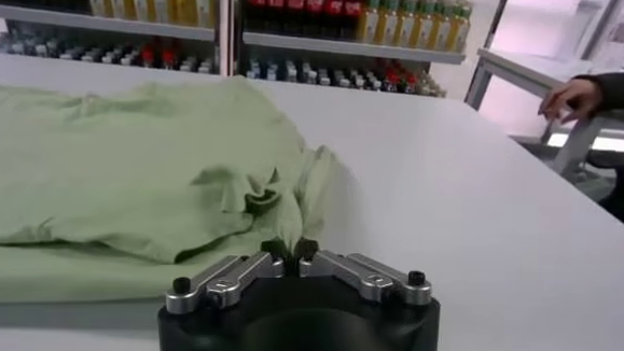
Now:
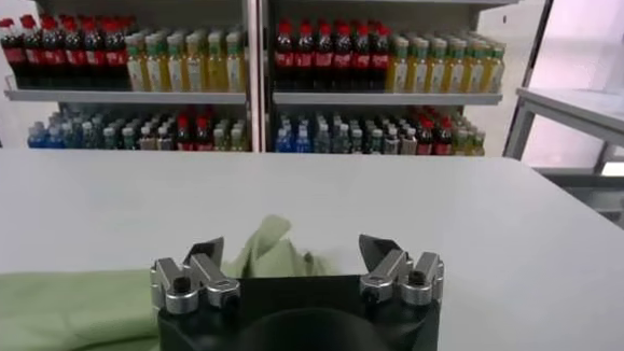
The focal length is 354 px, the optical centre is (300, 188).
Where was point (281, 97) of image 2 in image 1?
[251, 37]
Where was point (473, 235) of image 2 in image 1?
[411, 152]
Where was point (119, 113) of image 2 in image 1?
[77, 41]
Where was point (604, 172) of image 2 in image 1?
[549, 142]
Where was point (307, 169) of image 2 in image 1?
[269, 92]
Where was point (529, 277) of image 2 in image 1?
[450, 182]
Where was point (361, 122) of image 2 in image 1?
[330, 71]
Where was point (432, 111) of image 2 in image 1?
[399, 67]
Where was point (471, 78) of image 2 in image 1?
[438, 35]
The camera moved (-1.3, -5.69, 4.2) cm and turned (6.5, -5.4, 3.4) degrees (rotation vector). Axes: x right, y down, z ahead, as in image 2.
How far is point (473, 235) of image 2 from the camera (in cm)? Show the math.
In image 1: (411, 152)
Lens distortion: small
Without the rotation = (411, 152) rotated by (-6.5, 5.4, -3.4) degrees = (447, 184)
Shift in y = 184 - 235 = -51 px
Pixels from centre = 184 - 188 = -4 px
Depth = (focal length * move down - pixels from centre * move ahead) / shift = (354 * (-5.69) - (-4) * 4.2) / (-51) = (-2014.26 - (-16.8)) / (-51) = -1997.46 / (-51) = 39.2 cm
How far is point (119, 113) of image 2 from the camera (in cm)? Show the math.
In image 1: (77, 41)
Lens distortion: small
Without the rotation = (77, 41) rotated by (-6.5, 5.4, -3.4) degrees = (122, 104)
Shift in y = 104 - 113 = -9 px, too small to triangulate
Estimated depth: about 156.8 cm
